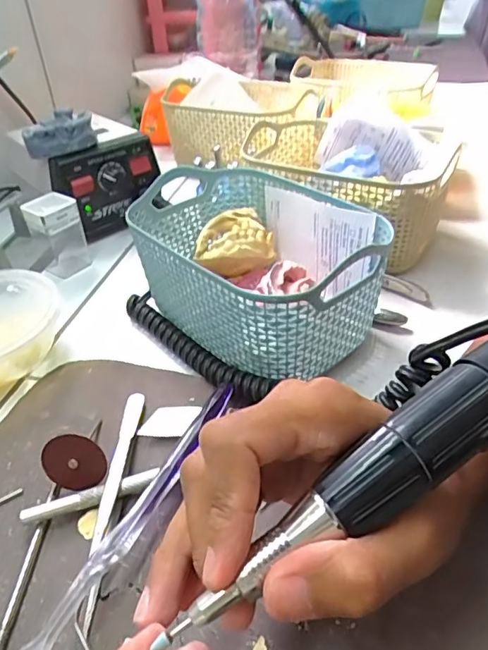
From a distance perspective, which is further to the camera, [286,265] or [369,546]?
[286,265]

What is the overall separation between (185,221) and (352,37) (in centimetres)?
91.0

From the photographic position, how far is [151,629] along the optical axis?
0.157m

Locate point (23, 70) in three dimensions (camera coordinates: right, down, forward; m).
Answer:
(-0.319, -0.369, 0.735)

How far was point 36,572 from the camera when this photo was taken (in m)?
0.236

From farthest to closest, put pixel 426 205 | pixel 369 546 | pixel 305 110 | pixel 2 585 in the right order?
pixel 305 110 > pixel 426 205 > pixel 2 585 > pixel 369 546

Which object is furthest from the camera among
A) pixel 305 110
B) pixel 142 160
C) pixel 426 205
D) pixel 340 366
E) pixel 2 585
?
pixel 305 110

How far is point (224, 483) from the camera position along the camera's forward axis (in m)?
0.157

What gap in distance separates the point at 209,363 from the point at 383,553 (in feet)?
0.624

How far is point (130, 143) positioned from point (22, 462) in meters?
0.306

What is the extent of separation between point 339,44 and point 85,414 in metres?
1.111

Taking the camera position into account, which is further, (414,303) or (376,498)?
(414,303)

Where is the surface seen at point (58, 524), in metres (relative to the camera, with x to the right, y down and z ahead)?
(-0.093, 0.100, 0.255)

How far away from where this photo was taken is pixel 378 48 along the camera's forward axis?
42.68 inches

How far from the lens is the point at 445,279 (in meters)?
0.402

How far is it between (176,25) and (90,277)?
1.891 feet

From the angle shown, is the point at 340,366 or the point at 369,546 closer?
the point at 369,546

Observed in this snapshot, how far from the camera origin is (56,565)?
0.784 ft

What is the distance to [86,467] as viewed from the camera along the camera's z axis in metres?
0.263

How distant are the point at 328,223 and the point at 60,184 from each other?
0.242 metres

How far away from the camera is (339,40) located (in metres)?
1.109

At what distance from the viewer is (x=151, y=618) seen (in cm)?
16.3

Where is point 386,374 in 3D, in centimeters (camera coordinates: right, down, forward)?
(9.3, 3.3, 33.3)
